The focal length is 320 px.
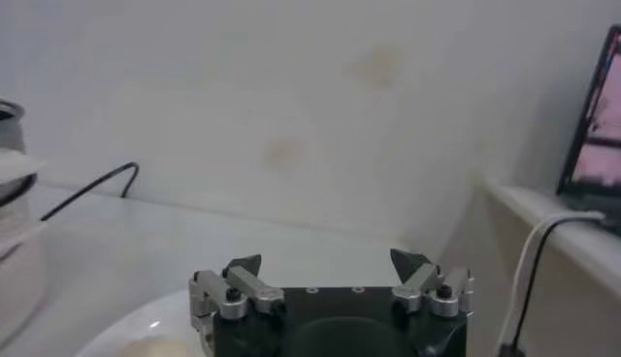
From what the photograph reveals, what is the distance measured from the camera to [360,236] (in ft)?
2.16

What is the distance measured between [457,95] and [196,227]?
0.54m

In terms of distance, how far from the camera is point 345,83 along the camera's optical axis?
563mm

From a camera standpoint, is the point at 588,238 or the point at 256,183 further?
the point at 256,183

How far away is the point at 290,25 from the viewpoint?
0.53 meters

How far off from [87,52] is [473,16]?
678 millimetres

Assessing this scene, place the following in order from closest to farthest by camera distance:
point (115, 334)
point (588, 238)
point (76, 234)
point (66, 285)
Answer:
1. point (115, 334)
2. point (66, 285)
3. point (588, 238)
4. point (76, 234)

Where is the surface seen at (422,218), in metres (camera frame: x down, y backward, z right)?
(0.070, -0.647, 0.221)

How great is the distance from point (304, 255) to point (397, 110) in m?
0.32

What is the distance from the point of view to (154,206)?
0.65 m

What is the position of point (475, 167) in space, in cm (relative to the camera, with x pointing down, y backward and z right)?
(-3.3, -61.2, 31.3)

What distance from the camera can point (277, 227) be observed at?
65.8cm

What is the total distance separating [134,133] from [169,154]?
7.5 centimetres

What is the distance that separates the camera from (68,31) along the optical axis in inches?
22.04

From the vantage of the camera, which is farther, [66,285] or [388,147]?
[388,147]

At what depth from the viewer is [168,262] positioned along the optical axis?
495 mm

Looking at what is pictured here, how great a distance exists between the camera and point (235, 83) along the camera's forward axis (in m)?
0.56

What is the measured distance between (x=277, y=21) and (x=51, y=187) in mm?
560

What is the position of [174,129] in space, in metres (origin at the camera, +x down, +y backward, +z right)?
(-0.102, -0.595, -0.260)

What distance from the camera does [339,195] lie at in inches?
24.83

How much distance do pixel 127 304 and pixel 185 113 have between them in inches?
13.26

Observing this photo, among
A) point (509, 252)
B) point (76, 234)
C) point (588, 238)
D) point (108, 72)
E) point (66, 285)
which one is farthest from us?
point (509, 252)

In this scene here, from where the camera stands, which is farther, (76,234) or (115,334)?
(76,234)
